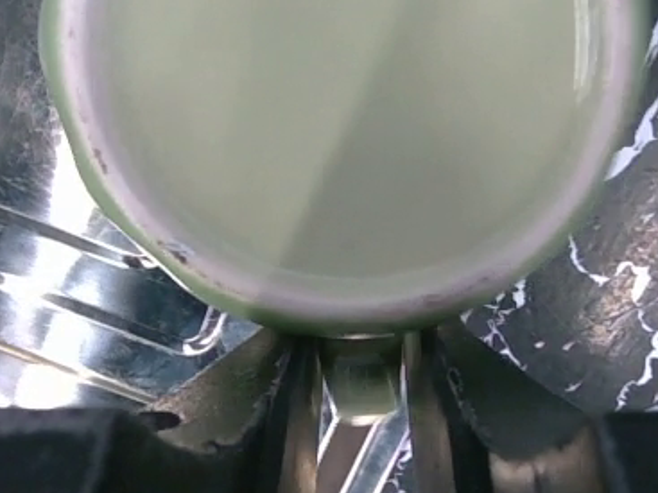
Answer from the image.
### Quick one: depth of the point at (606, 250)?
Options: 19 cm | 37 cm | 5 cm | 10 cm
19 cm

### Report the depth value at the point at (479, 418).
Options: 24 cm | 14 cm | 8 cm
8 cm

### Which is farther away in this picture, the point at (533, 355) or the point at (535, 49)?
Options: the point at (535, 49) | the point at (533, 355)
the point at (533, 355)

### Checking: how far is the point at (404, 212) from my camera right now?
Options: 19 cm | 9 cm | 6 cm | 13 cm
9 cm

